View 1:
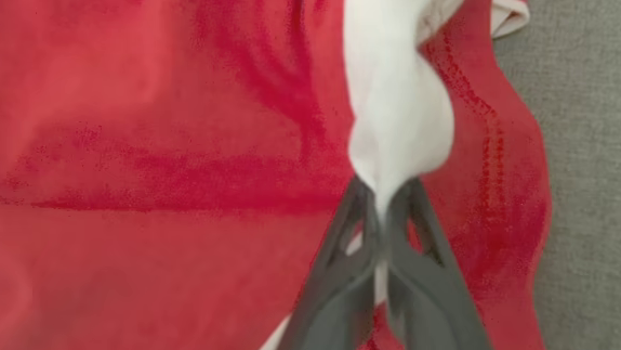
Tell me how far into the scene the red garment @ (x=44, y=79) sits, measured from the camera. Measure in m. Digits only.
0.108
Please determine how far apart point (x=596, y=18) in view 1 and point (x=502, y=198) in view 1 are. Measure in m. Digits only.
0.059
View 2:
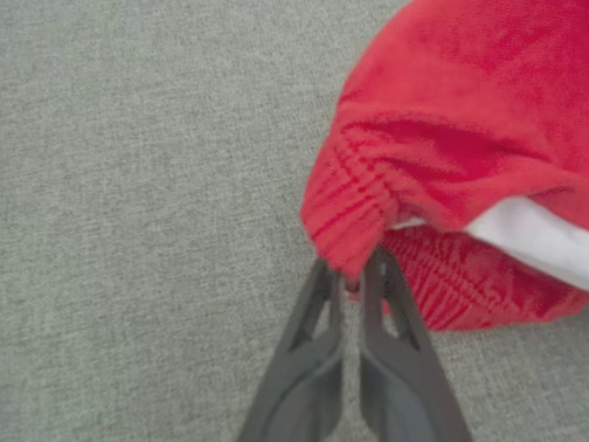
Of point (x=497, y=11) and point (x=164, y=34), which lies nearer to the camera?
point (x=497, y=11)
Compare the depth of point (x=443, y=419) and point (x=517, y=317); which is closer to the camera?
point (x=443, y=419)
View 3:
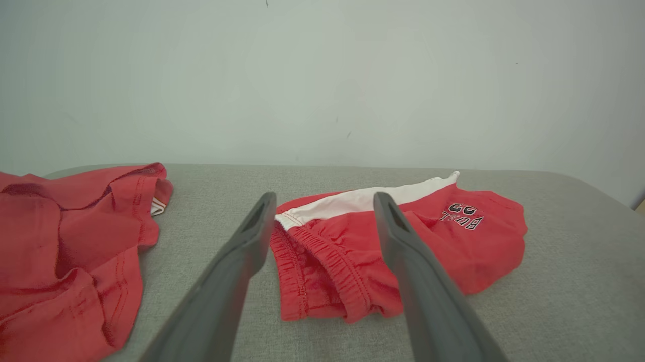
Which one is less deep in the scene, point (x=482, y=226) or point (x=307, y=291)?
point (x=307, y=291)
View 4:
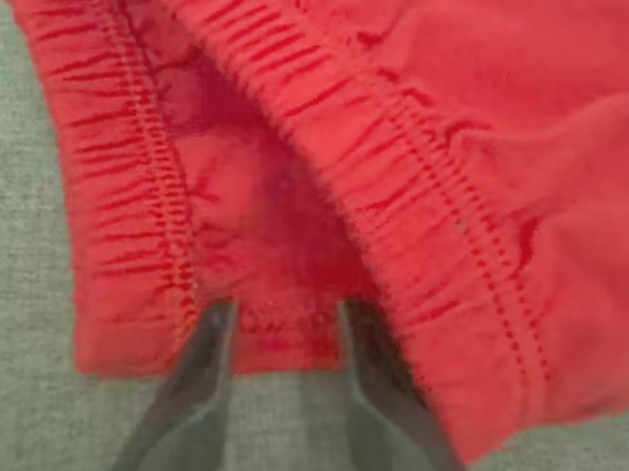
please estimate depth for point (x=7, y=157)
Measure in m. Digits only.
0.103
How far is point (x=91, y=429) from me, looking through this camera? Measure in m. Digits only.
0.086
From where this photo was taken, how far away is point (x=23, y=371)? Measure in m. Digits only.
0.086
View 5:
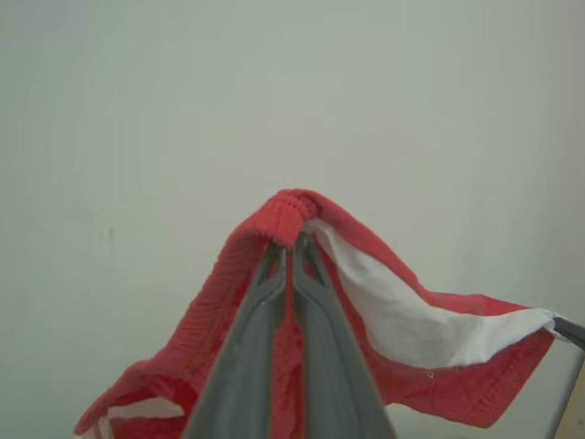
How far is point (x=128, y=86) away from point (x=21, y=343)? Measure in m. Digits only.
0.361
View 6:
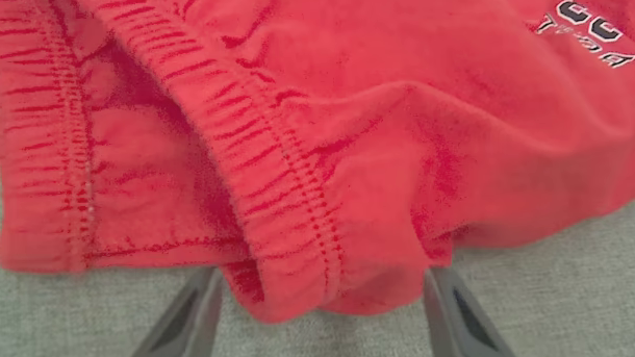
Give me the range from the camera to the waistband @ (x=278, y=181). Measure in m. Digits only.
0.104
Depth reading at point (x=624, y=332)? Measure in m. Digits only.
0.160
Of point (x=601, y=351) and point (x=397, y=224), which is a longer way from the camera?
point (x=601, y=351)
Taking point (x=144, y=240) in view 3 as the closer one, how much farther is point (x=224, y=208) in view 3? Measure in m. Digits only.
0.059
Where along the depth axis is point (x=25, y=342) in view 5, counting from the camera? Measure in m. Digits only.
0.357
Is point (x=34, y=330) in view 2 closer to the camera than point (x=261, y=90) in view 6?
No
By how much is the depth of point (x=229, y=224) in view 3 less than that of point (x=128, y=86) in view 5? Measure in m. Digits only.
0.120
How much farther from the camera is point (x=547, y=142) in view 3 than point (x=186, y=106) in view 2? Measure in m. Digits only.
0.483
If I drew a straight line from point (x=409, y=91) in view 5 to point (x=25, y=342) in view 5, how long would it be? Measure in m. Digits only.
0.680
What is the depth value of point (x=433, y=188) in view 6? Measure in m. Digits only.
0.122
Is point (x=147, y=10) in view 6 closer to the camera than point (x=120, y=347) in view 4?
No
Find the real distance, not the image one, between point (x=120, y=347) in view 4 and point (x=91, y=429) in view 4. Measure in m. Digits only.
0.014
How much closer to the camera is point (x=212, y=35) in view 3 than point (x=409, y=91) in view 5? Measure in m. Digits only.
0.076
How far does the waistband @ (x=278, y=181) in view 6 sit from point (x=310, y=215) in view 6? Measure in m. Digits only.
0.010
